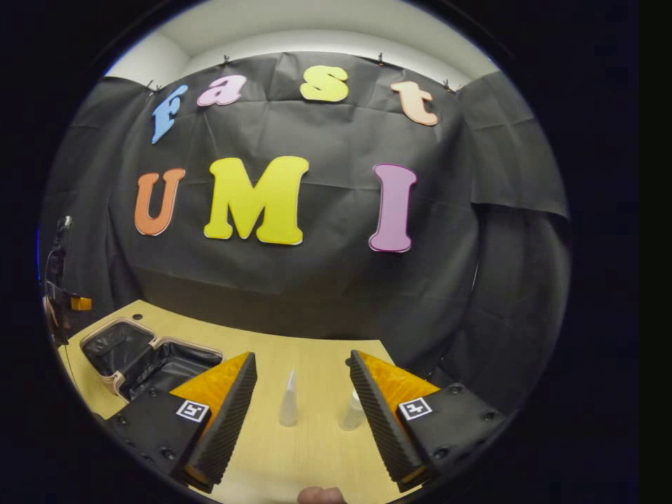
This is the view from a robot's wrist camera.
> Could you estimate how far the point at (470, 356) is from the camera, in centimeters? A rough figure will do. Format: JSON
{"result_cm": 78}
> So how far away from us is the point at (402, 208) in this picture, in centimeters? A rough figure will do. Format: JSON
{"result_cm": 74}
> How far away from the viewer does the point at (346, 134) sit, in centimeters? A rough figure will do. Format: JSON
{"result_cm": 70}
> Which is farther away in this picture, the point at (204, 425) or the point at (193, 117)? Format: JSON
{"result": "point at (193, 117)"}
> At what distance from the camera does the point at (129, 145) appear, in centimeters? A rough figure will do. Format: JSON
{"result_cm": 65}
> Looking at this photo, what's the depth of the point at (233, 183), in centimeters? A rough figure will do. Format: JSON
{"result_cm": 70}
